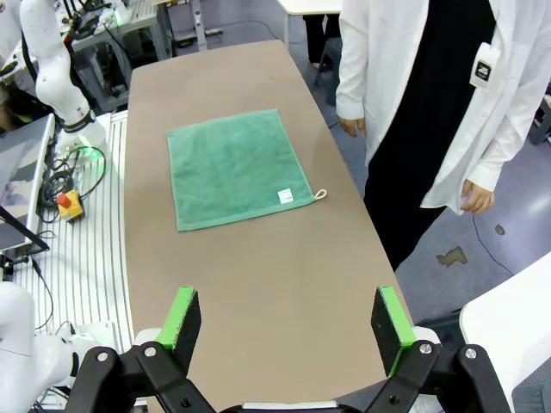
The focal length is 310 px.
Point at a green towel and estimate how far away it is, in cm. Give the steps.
Location: (236, 169)
Edges: (172, 181), (295, 155)
Span in pixels = √((295 − 172)² + (181 − 155)²) = 126 px
True span ≈ 33.4 cm
Distance from the camera = focal length × true span ÷ span in pixels = 310 × 33.4 ÷ 126 = 82.2 cm
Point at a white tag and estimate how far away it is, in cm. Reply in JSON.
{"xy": [286, 197], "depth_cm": 76.6}
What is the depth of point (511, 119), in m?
0.481
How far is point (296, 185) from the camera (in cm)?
78.2
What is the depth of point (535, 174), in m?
1.941
